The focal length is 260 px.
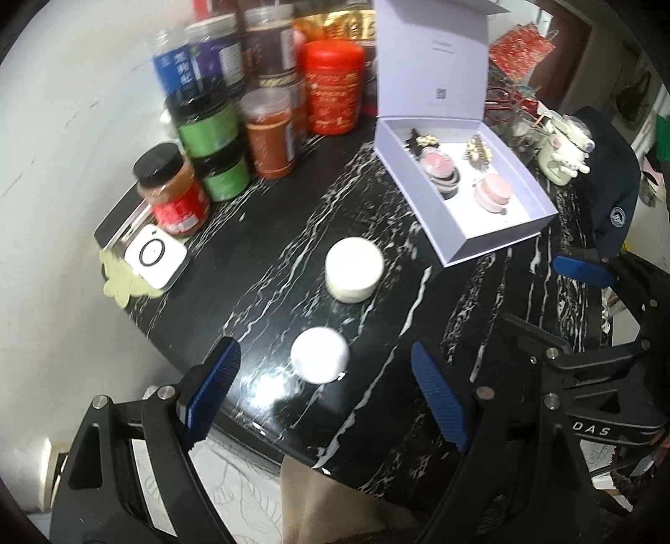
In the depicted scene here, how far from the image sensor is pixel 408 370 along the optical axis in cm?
23.5

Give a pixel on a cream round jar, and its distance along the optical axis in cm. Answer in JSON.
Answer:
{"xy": [354, 270], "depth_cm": 23.1}

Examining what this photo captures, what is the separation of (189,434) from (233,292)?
219 millimetres

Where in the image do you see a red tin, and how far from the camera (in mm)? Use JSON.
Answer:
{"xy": [332, 85], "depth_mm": 306}

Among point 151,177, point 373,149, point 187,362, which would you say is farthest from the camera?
point 373,149

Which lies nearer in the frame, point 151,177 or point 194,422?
point 194,422

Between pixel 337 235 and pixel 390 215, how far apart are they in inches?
2.99

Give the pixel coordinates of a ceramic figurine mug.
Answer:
[563,152]

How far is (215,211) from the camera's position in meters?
0.32

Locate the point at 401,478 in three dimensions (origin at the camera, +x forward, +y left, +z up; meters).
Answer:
(0.182, -0.073, -0.207)

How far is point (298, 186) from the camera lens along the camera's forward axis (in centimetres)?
34.0

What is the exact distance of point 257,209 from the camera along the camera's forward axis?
1.052ft

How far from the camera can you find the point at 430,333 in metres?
0.25

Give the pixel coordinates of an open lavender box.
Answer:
(462,179)

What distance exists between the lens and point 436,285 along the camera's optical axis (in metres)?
0.28

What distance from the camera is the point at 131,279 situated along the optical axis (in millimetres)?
266

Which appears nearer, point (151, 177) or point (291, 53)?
point (151, 177)

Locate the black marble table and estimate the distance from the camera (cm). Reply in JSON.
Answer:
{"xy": [292, 209], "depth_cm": 32.2}

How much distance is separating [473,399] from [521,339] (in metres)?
0.07

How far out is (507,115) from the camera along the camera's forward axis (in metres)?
0.36

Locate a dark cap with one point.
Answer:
(611, 188)

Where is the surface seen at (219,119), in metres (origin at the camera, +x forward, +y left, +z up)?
(0.223, 0.114, 0.157)

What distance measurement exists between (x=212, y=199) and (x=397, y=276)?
259mm
